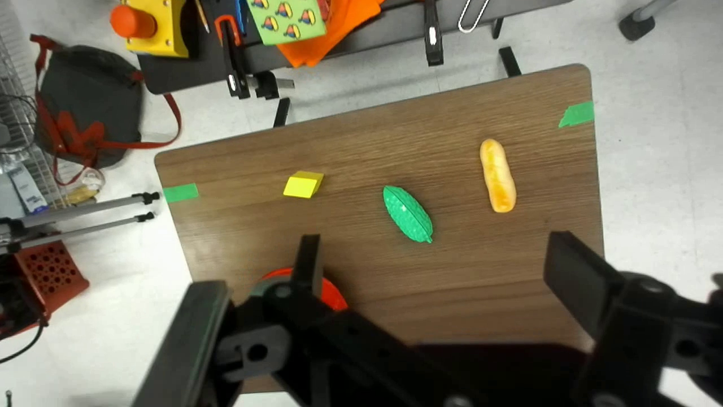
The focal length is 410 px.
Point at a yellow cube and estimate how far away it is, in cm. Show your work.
Pixel: (305, 181)
Endpoints: (287, 182), (319, 186)
Span in pixels = sqrt((319 - 287)^2 + (186 - 182)^2) = 32 px
Physical span: about 4.9 cm
Depth = focal length * physical span / span in pixels = 410 * 4.9 / 32 = 62.8 cm
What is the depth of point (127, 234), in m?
1.600
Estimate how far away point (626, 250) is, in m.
1.265
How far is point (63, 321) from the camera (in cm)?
179.0
